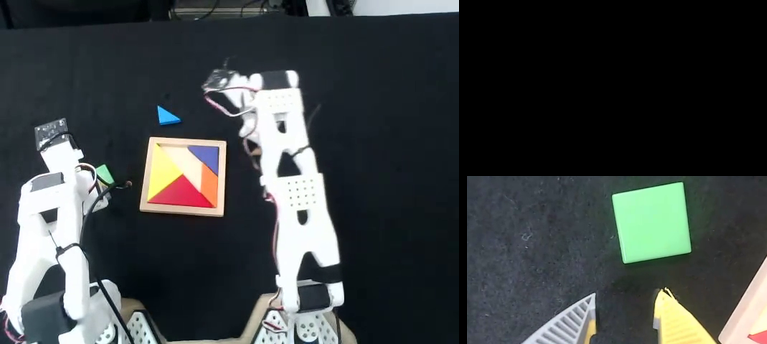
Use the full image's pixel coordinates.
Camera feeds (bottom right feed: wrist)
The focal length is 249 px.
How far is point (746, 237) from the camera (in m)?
0.14
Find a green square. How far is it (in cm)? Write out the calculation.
Location: (652, 222)
Opposite edges: (647, 187), (659, 258)
Size in the image = √((659 − 647)² + (258 − 187)²) = 72 px
Real size ≈ 3.5 cm
Depth = focal length × real size ÷ size in the image = 249 × 3.5 ÷ 72 = 12.1 cm
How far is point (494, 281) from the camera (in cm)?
14.0
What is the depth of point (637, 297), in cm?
14.2
